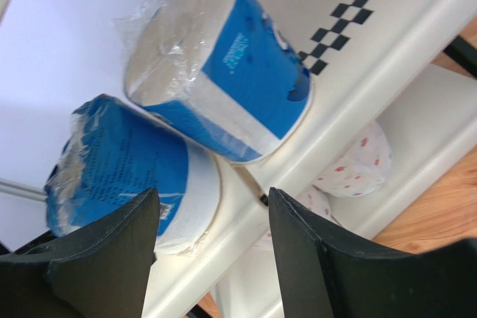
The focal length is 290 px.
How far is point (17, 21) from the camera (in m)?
0.443
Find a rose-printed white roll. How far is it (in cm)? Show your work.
Pixel: (353, 177)
Edge pixels: (334, 195), (387, 141)
Size in the image = sqrt((387 - 334)^2 + (195 - 141)^2) = 76 px
Real size ≈ 8.5 cm
Distance from the camera = focal length * real size / size in the image = 290 * 8.5 / 76 = 32.4 cm
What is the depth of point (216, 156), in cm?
27.1
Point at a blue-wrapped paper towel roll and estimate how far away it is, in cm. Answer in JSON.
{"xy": [218, 78], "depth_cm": 15.3}
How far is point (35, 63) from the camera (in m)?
0.511
